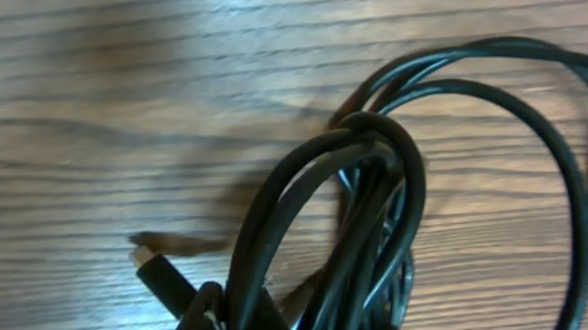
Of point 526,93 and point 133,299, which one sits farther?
point 526,93

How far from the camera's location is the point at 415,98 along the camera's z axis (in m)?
0.17

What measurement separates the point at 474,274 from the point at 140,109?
6.34 inches

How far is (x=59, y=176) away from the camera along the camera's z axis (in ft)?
0.46

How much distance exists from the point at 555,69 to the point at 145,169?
166 millimetres

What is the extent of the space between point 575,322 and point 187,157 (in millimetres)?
209

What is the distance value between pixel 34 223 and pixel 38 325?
0.135 feet

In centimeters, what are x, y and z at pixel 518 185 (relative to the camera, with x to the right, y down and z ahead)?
(9.5, 0.9, 19.8)

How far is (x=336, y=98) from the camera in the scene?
0.535 ft

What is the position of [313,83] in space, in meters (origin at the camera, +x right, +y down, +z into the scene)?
(0.007, -0.029, 0.159)

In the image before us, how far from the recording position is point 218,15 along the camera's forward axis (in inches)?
5.59

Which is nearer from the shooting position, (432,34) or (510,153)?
(432,34)

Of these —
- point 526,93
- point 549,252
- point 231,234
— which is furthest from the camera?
point 549,252

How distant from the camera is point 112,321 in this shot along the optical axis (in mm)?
161

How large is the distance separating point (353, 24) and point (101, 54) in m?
0.09

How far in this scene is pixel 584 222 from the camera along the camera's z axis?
0.706 ft

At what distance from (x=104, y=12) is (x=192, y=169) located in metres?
0.06

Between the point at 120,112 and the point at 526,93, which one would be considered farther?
the point at 526,93

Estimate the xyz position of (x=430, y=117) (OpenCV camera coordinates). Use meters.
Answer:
(0.052, -0.019, 0.176)

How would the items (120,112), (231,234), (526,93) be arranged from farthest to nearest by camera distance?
1. (526,93)
2. (231,234)
3. (120,112)

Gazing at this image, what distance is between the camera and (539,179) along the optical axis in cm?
20.1

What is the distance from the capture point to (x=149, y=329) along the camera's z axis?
6.56 inches

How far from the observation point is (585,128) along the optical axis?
0.656 ft
